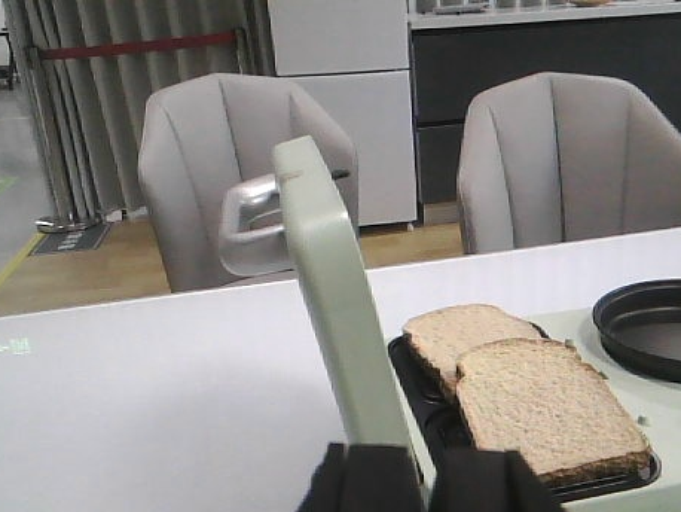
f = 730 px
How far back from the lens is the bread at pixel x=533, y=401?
about 48.9cm
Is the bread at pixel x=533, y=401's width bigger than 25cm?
no
